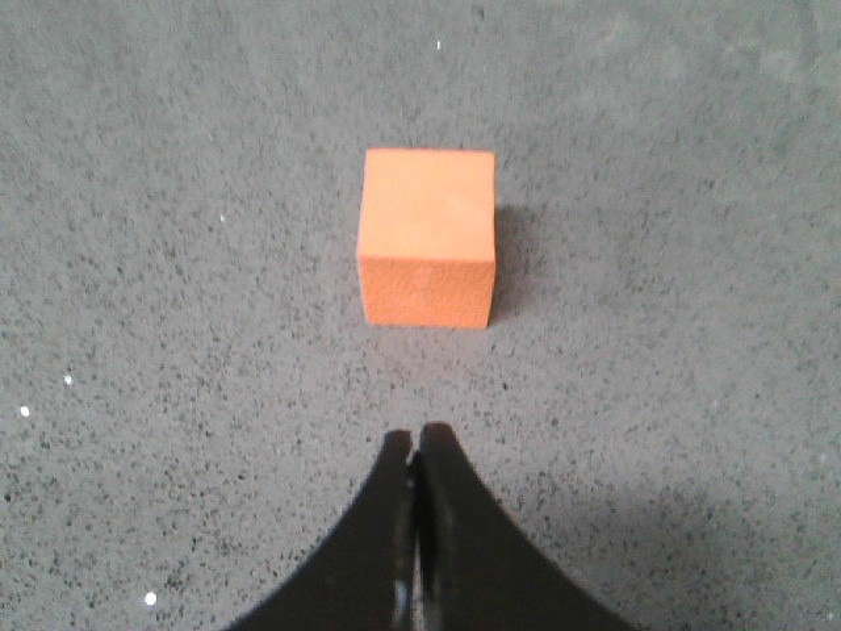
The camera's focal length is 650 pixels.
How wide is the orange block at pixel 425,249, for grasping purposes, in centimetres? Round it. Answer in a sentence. The real-world width of the orange block at pixel 425,249 is close to 6 centimetres.
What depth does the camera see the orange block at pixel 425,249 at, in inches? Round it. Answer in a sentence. Looking through the camera, the orange block at pixel 425,249 is about 11 inches away.
